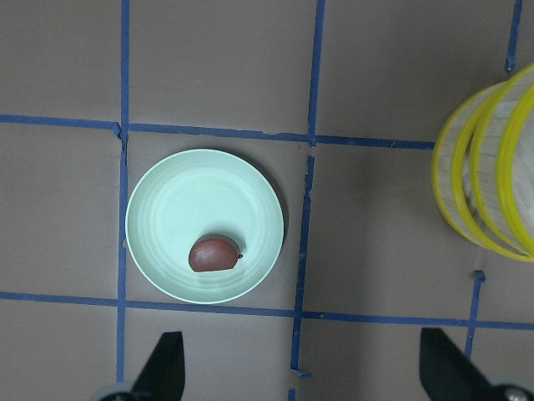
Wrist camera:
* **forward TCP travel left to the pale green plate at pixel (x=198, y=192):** 35.2 centimetres
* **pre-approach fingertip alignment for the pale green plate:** left: 10.7 centimetres, up: 3.0 centimetres
